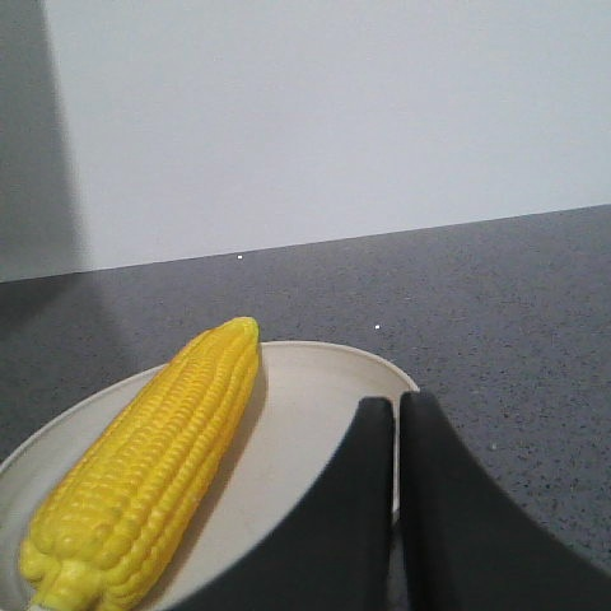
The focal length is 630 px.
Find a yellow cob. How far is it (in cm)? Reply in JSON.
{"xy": [106, 531], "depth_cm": 21.7}
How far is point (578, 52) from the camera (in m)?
0.592
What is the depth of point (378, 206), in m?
0.634
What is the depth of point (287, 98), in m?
0.597
